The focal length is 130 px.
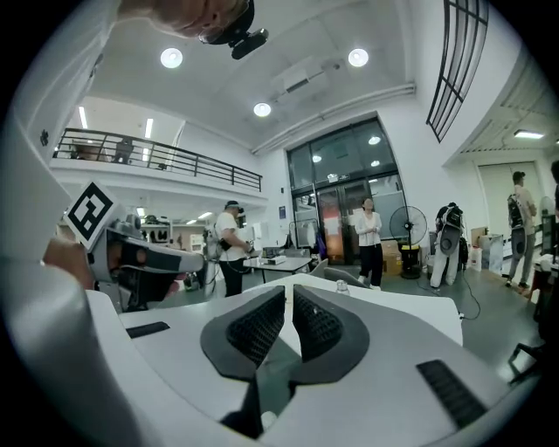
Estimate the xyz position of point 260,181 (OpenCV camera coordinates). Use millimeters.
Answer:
(-959, -1596, 5036)

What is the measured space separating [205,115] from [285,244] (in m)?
4.747

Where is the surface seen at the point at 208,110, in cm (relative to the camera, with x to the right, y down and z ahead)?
(-221.8, -321.7, 282.5)

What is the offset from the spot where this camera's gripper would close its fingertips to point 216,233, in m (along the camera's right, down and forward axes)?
(-0.774, 0.083, 1.288)

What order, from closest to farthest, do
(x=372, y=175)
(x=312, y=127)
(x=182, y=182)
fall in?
(x=182, y=182), (x=372, y=175), (x=312, y=127)

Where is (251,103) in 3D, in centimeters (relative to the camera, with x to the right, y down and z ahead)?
(-94.1, -336.5, 296.0)

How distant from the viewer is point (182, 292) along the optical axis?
2.213 meters

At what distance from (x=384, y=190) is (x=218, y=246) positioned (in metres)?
3.926

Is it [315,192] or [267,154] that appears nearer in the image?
[315,192]

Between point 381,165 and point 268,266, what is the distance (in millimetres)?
3790

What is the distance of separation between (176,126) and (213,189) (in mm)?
2610

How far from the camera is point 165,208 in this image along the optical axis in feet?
10.046

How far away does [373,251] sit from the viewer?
1968mm

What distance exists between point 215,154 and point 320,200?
3.627m

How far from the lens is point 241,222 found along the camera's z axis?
5.652m

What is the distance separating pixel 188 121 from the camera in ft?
9.467

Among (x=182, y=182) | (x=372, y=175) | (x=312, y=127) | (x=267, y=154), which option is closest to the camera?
(x=182, y=182)

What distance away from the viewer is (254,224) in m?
4.791

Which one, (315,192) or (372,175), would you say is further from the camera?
(315,192)

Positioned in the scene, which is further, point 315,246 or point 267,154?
point 267,154

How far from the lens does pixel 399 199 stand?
9.066 ft

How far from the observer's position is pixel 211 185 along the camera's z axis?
10.180 feet

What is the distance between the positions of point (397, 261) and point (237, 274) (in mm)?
2996

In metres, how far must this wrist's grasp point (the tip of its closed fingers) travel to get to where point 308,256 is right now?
3.628

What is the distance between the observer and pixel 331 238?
12.622ft

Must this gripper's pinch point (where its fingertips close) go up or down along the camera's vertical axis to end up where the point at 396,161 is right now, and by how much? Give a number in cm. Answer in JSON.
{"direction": "up", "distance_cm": 156.9}

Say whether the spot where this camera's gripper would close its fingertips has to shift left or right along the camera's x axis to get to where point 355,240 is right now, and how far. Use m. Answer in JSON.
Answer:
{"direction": "right", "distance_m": 1.983}
